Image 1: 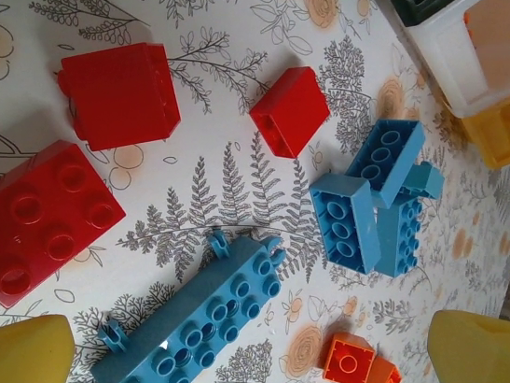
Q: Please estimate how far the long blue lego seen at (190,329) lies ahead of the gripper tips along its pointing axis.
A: Approximately 4.8 centimeters.
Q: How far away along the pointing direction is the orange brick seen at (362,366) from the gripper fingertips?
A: Approximately 11.8 centimeters.
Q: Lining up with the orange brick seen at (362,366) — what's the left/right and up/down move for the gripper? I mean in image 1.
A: Right: 8.6 centimeters and down: 16.0 centimeters.
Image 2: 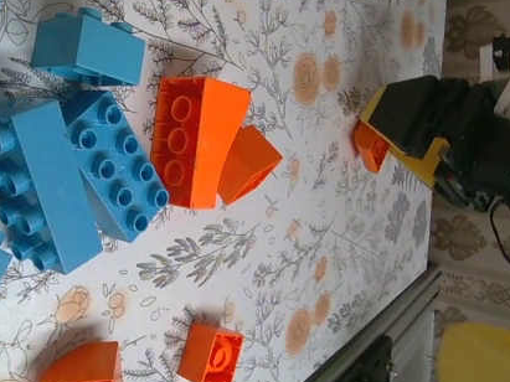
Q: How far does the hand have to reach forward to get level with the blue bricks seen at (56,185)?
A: Approximately 8.5 centimeters.
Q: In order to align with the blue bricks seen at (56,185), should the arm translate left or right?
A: Left.
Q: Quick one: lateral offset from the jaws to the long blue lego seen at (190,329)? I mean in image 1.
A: Left: 2.6 centimeters.
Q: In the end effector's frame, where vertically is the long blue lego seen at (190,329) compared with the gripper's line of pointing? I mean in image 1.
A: Down: 5.1 centimeters.
